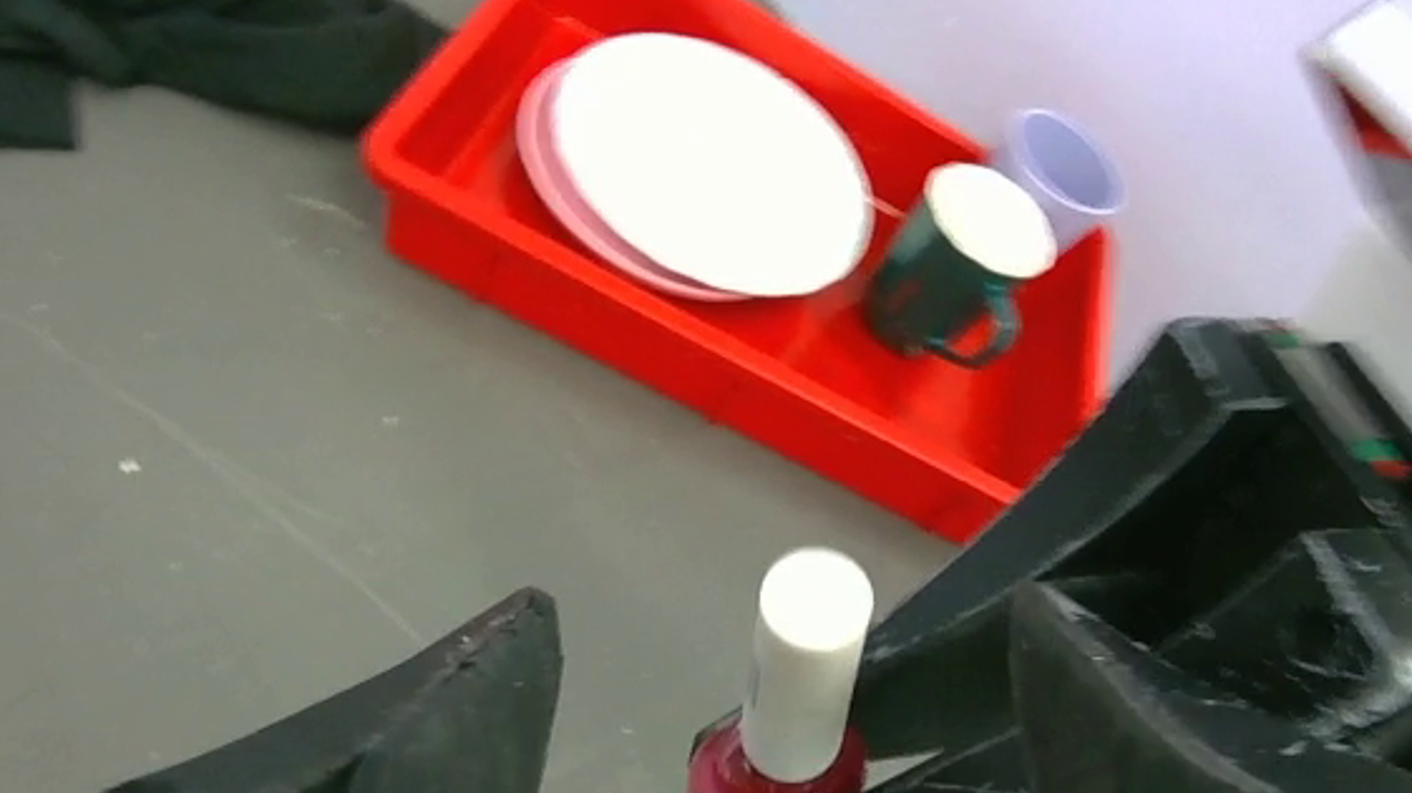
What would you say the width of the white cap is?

about 1.4 centimeters

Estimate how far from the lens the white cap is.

about 12.9 centimeters

